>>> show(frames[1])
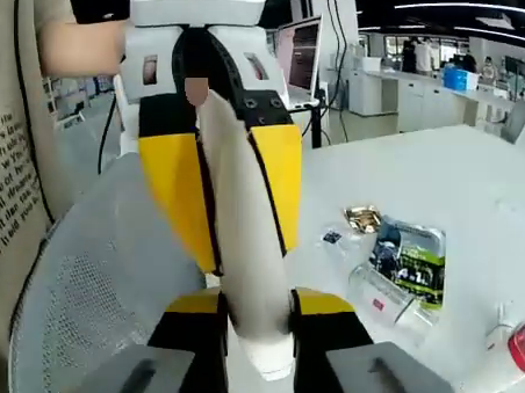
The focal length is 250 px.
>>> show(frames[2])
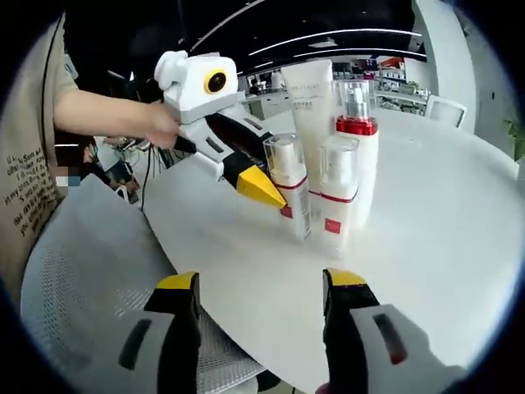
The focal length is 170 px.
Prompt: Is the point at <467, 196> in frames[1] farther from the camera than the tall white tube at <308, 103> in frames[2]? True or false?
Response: true

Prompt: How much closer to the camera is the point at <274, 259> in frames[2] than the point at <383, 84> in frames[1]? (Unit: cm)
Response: 300.4 centimeters

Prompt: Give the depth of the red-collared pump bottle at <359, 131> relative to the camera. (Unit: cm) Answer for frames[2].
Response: around 12.1 centimeters

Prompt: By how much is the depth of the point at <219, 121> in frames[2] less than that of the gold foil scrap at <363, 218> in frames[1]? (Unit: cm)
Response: 20.1 centimeters

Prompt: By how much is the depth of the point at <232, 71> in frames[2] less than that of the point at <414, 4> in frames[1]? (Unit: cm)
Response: 294.1 centimeters

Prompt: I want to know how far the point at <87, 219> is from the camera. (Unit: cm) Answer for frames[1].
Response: around 21.1 centimeters

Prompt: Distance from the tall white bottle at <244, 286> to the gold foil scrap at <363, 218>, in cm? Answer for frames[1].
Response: around 34.3 centimeters

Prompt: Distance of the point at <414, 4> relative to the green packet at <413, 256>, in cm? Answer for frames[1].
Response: around 571.2 centimeters

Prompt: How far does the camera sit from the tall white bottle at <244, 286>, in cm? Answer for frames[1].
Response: around 8.9 centimeters

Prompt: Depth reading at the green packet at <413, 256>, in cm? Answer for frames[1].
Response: around 29.2 centimeters

